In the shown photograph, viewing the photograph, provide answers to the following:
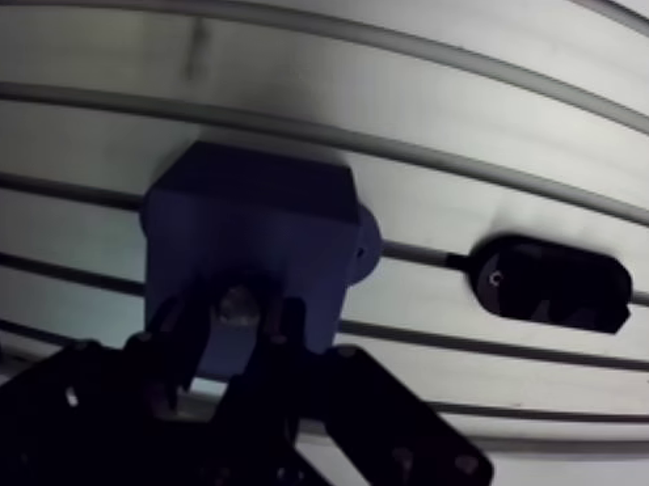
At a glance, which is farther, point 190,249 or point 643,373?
point 643,373

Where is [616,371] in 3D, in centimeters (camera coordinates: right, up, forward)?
(19.8, -8.6, 29.1)

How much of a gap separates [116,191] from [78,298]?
70 mm

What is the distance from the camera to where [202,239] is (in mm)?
168

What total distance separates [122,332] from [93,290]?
0.031 meters

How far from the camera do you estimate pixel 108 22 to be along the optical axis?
20.2 centimetres

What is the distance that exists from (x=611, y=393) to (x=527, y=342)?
0.313 ft

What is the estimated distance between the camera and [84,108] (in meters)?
0.220

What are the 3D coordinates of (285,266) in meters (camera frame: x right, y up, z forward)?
(-0.013, -0.008, 0.172)

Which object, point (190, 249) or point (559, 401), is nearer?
point (190, 249)

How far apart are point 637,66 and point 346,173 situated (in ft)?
0.533

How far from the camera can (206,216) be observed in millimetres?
165

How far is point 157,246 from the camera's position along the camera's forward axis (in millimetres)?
170

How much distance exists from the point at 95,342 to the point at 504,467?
29.9 centimetres

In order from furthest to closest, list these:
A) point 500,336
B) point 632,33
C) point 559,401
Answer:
point 559,401
point 500,336
point 632,33

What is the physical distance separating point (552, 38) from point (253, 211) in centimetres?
16.3

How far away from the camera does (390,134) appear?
22.7 cm

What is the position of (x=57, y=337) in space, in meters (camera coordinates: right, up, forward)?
(-0.169, -0.059, 0.282)

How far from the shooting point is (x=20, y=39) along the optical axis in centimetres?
20.2

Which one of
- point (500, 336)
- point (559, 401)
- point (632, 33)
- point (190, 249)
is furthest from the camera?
point (559, 401)

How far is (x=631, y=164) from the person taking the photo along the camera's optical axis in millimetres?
231

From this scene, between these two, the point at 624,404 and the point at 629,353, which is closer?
the point at 629,353

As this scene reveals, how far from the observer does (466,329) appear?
0.273 metres
